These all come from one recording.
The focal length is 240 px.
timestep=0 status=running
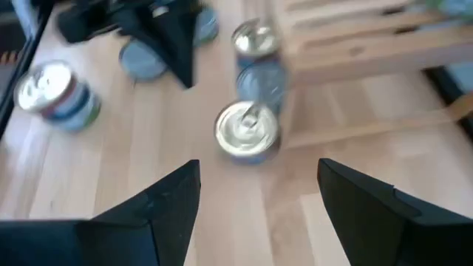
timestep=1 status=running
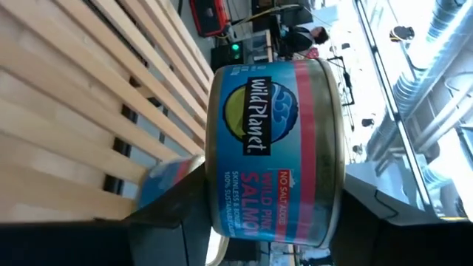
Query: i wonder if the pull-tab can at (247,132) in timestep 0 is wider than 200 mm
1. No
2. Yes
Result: 1
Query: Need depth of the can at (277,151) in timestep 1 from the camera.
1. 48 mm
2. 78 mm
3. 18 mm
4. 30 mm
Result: 2
